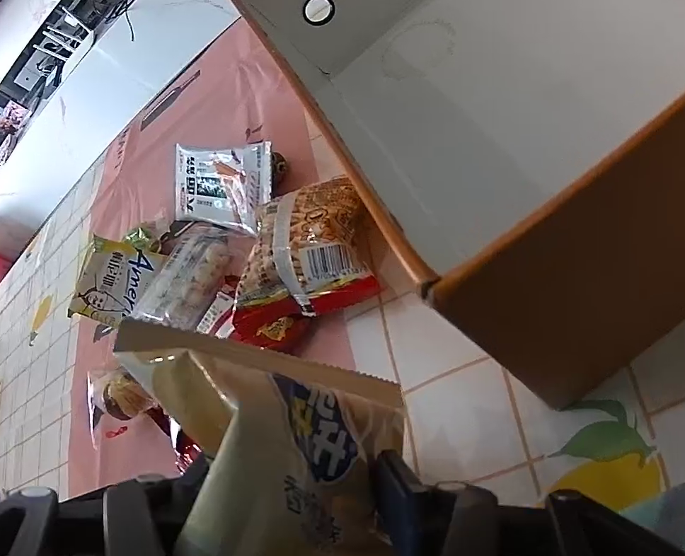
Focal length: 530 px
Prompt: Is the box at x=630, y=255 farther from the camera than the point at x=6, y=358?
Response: Nope

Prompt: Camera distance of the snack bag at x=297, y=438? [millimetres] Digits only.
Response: 102

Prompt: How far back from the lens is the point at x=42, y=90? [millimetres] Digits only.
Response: 1750

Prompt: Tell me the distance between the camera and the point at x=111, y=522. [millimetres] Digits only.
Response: 71

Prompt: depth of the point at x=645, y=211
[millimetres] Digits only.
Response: 120

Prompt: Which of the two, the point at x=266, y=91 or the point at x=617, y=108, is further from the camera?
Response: point at x=266, y=91

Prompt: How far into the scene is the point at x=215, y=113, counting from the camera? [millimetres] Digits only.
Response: 455

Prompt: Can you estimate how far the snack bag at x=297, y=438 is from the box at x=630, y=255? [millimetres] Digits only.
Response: 100

